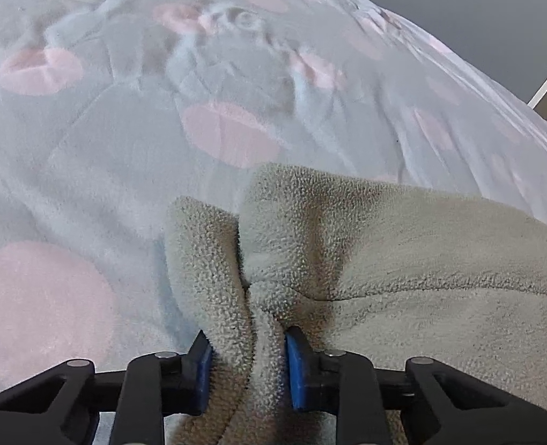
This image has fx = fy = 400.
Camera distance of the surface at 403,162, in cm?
~35.5 cm
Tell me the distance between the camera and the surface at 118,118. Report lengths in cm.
~23.6 cm
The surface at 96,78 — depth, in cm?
~25.4 cm
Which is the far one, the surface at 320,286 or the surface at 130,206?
the surface at 130,206
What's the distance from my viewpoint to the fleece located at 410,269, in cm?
~16.4 cm
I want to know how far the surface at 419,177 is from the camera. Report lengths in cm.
~35.1 cm
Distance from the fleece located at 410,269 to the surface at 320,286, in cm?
~4.2 cm
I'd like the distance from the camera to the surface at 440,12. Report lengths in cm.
~140.1 cm
